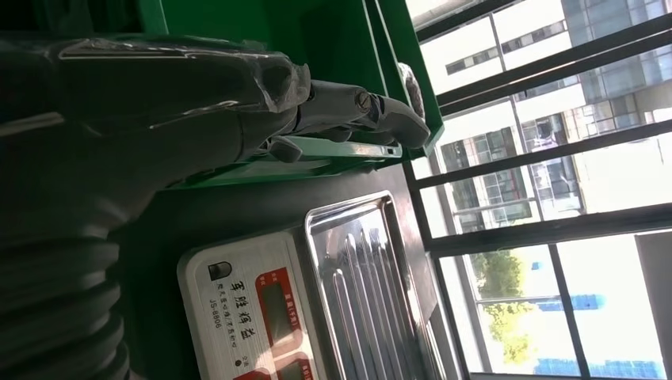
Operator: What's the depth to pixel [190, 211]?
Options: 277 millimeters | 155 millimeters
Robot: 277 millimeters
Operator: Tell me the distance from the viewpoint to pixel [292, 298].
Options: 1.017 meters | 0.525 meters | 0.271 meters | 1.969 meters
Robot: 0.271 meters
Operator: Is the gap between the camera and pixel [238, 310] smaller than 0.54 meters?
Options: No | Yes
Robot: Yes
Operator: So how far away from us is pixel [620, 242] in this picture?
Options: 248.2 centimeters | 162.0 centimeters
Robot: 248.2 centimeters
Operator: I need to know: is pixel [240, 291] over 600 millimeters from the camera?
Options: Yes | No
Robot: No
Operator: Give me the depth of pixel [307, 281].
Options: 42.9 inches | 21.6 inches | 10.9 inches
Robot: 10.9 inches
